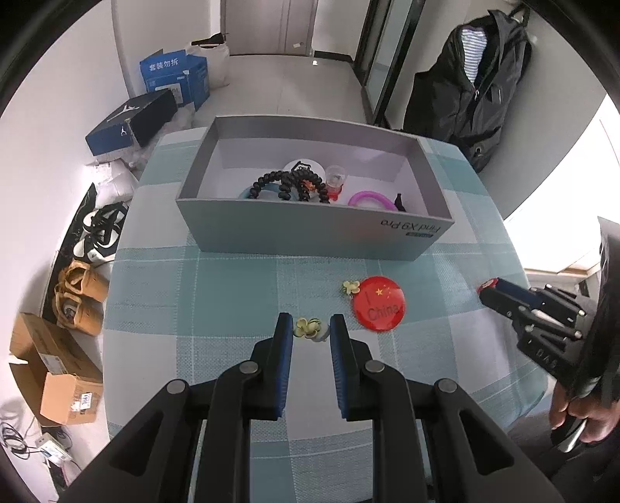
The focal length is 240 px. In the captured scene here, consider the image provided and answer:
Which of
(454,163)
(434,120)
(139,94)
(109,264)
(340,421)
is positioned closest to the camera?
(340,421)

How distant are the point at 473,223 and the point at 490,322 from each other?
0.12 metres

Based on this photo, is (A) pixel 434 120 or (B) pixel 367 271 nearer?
(B) pixel 367 271

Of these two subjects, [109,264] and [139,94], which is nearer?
[109,264]

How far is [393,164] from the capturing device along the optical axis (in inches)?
8.22

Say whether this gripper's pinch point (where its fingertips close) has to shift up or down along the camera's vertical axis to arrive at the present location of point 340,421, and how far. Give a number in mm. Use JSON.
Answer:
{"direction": "down", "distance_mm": 71}

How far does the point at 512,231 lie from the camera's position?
405 millimetres

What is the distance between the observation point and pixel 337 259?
0.19m

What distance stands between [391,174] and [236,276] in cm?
17.6

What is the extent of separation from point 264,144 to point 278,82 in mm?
1467

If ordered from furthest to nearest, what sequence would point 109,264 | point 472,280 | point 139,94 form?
point 139,94, point 109,264, point 472,280

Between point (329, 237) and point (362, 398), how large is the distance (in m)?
0.11

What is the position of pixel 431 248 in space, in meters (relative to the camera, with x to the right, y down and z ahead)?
(0.115, -0.014, 0.204)

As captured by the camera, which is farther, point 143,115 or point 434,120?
point 143,115

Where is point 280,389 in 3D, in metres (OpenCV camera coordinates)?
(-0.010, 0.042, 0.071)

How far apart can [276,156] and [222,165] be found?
5.2 cm

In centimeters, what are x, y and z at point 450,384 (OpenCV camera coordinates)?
(4.7, 4.1, 6.3)

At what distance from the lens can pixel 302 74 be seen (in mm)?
1318

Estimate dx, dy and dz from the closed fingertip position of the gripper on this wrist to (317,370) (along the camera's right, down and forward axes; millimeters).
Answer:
(5, 37, 18)

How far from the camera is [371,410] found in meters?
0.06

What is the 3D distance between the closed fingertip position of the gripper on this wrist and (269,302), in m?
0.04

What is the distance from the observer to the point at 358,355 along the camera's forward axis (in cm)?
8.5

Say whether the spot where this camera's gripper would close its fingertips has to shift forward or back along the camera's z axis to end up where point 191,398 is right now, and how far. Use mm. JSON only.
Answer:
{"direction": "back", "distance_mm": 66}

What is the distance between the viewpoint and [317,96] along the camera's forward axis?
3.749ft

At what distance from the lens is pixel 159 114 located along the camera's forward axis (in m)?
0.65

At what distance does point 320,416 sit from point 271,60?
7.361 ft

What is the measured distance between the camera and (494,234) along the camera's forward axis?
22.6cm
